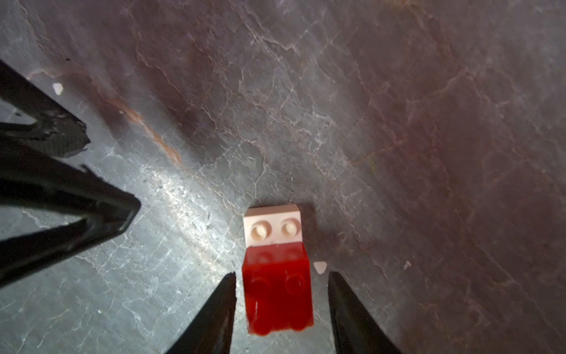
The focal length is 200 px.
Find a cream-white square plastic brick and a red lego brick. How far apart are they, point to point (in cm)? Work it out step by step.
Cream-white square plastic brick: at (272, 224), depth ≈ 10.9 cm
Red lego brick: at (276, 268), depth ≈ 9.2 cm
Difference across the image ≈ 1.5 cm
Depth difference = 10.9 − 9.2 = 1.7 cm
Straight-line distance = √(difference across the image² + depth difference²) = √(1.5² + 1.7²) = 2.3 cm
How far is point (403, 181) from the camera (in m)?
0.13
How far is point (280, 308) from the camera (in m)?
0.09
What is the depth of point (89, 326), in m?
0.13
